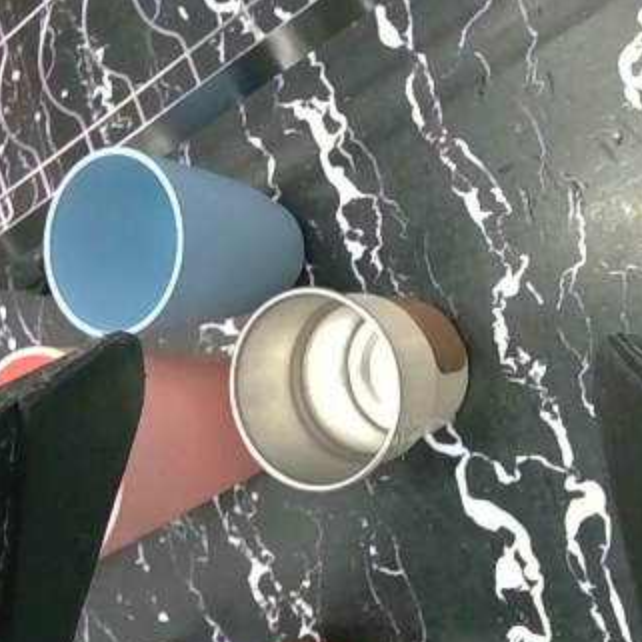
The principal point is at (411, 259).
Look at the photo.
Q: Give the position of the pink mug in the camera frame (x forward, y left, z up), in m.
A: [0.315, 0.088, -0.079]
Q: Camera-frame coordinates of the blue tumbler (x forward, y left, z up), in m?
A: [0.372, 0.119, 0.008]
